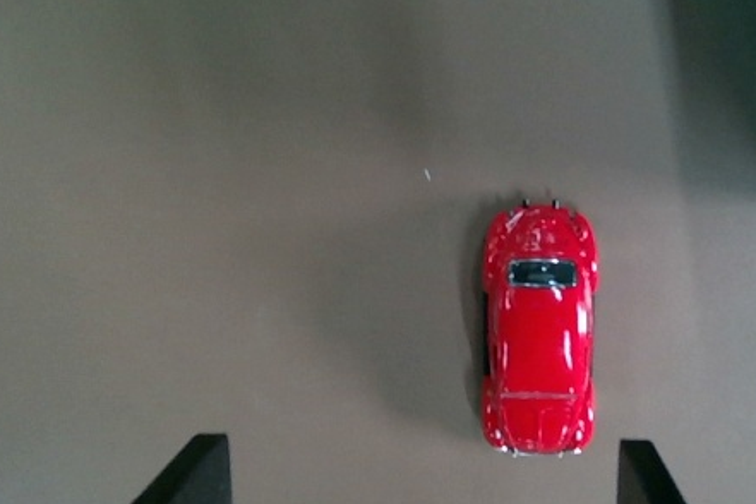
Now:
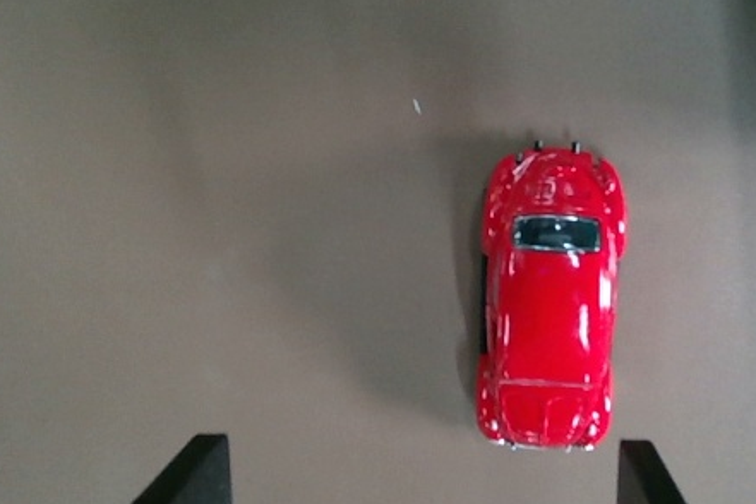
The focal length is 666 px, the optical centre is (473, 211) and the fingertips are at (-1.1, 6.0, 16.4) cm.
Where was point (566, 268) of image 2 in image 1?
[551, 300]
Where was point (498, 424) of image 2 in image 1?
[500, 433]
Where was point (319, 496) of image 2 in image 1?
[346, 503]
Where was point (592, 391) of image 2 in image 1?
[577, 402]
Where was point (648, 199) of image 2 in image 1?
[616, 243]
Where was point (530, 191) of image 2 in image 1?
[520, 240]
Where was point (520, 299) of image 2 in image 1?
[515, 327]
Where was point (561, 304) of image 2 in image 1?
[548, 330]
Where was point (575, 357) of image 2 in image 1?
[561, 373]
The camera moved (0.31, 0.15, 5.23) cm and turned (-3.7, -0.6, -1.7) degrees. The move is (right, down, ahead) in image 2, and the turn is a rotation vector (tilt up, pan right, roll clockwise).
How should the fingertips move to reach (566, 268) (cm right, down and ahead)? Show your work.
Same point in image 1: (551, 300)
Lens distortion: small, but there's too little parallax to triangulate reliably
Depth by eye: about 19.7 cm
Right of the camera = (x - centre x) * depth / focal length = (566 - 473) * 19.7 / 666 = 2.8 cm
Down from the camera = (y - centre y) * depth / focal length = (268 - 211) * 19.7 / 666 = 1.7 cm
Offset = (right, down, depth) - fingertips = (2.8, 1.7, 19.7) - (-1.1, 6.0, 16.4) = (3.9, -4.3, 3.3) cm
Would closing now pinch that exact spot? no
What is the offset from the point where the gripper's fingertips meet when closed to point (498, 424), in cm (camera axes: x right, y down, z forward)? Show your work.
Same point in image 1: (500, 433)
Lens distortion: small
Corrected for the turn = (500, 433) rotated by (3.7, 0.6, 1.7) degrees = (501, 387)
Shift in y = 387 - 424 = -37 px
Pixels from centre = 387 - 211 = 176 px
Depth = (focal length * move down - pixels from centre * move ahead) / shift = (666 * 0.15 - 176 * 5.23) / (-37) = (99.9 - 920.48) / (-37) = -820.58 / (-37) = 22.2 cm
Right of the camera = (x - centre x) * depth / focal length = (498 - 473) * 22.2 / 666 = 0.8 cm
Down from the camera = (y - centre y) * depth / focal length = (424 - 211) * 22.2 / 666 = 7.1 cm
Offset = (right, down, depth) - fingertips = (0.8, 7.1, 22.2) - (-1.1, 6.0, 16.4) = (1.9, 1.1, 5.8) cm
Would closing now pinch that exact spot? no
